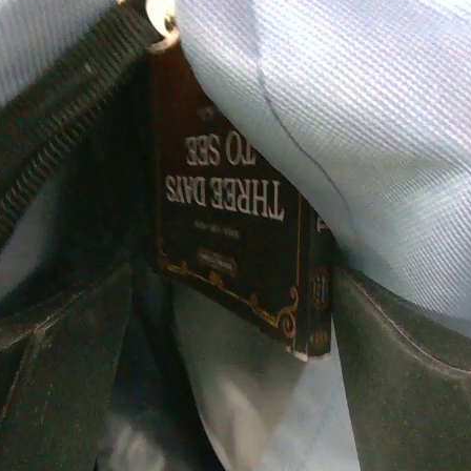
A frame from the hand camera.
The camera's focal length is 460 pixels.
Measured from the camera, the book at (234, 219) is 5 in away.
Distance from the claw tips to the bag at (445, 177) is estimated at 3 in.
